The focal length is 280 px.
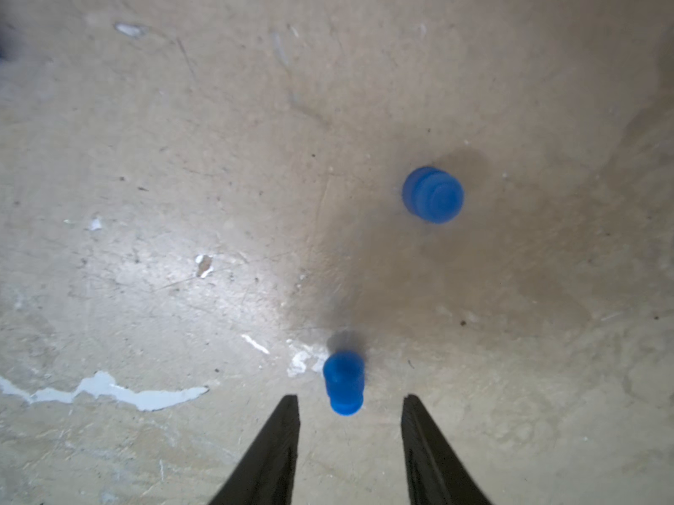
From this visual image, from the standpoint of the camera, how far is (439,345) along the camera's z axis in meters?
0.118

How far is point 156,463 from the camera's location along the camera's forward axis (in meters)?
0.137

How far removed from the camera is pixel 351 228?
4.08 inches

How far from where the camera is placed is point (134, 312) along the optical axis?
0.372 ft

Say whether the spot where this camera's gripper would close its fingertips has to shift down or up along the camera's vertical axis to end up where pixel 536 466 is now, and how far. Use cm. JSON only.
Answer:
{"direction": "down", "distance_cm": 5.1}

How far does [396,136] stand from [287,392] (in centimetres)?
10.7

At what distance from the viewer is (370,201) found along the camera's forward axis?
0.101 meters

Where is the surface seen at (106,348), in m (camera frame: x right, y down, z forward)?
(-0.093, 0.036, 0.118)

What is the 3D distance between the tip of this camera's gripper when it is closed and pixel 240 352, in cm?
5.2

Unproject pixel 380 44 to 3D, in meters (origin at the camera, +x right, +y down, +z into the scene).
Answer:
(0.014, -0.060, 0.086)

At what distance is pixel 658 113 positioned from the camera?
0.091 m

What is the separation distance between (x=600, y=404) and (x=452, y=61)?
0.157 m

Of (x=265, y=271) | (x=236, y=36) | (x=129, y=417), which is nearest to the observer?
(x=236, y=36)

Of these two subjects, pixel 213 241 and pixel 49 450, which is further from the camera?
pixel 49 450

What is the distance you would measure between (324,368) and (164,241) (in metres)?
0.076

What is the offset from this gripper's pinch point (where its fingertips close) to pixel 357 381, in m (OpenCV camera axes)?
(0.003, -0.003, 0.016)

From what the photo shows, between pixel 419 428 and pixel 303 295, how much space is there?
0.058 metres

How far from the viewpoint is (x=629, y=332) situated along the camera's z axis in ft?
0.382

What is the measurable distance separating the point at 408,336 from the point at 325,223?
0.183 feet

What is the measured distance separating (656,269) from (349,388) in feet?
0.428

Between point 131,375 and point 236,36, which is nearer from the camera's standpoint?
point 236,36

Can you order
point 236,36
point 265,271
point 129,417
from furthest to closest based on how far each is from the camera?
point 129,417 > point 265,271 > point 236,36

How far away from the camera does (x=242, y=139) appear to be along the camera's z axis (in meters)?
0.095

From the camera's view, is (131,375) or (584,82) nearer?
(584,82)

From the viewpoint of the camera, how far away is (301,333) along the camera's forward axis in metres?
0.116

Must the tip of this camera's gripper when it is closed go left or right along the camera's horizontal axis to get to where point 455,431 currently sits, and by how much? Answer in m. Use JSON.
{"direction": "right", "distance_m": 0.052}

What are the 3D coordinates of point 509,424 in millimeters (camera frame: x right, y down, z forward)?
(82, 76, 131)
